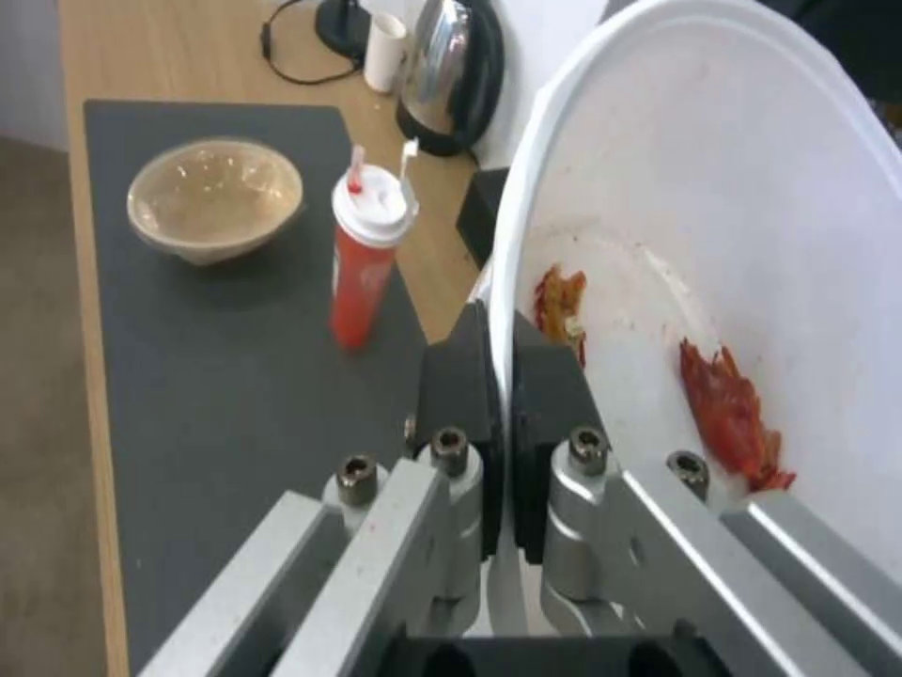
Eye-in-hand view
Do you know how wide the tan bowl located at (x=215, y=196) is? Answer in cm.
15.5 cm
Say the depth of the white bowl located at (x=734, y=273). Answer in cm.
21.6 cm
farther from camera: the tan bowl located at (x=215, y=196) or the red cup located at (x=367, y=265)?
the tan bowl
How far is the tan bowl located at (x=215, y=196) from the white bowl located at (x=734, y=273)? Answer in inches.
25.8 in
